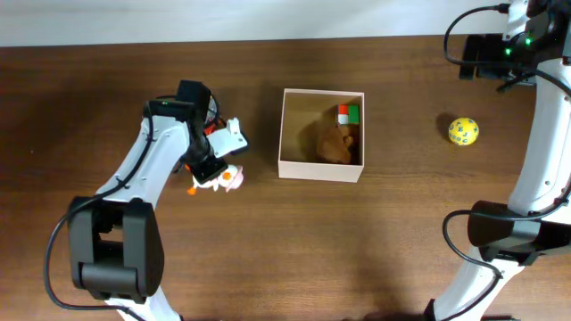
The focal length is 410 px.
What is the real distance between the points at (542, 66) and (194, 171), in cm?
58.6
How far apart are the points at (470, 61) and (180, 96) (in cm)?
48.0
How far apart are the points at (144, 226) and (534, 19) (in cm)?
50.8
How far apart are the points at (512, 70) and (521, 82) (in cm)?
4.7
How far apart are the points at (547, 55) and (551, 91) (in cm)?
4.1
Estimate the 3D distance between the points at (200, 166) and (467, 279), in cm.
49.5
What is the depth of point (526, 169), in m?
0.486
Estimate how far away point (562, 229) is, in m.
0.494
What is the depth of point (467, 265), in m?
0.610
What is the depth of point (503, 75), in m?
0.614
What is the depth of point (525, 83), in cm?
61.7
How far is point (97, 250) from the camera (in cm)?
49.0
